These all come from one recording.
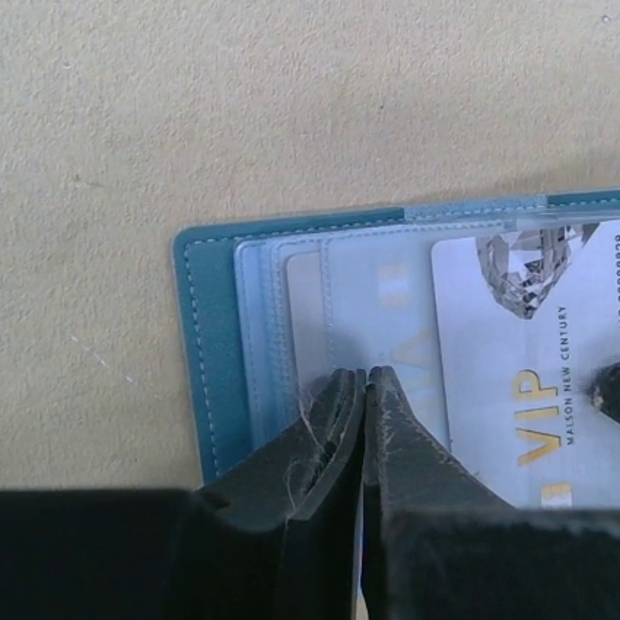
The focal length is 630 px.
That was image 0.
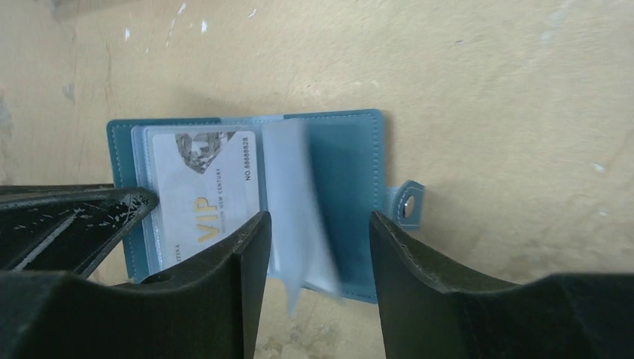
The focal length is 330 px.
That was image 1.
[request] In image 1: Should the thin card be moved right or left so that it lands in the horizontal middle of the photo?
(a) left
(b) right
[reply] b
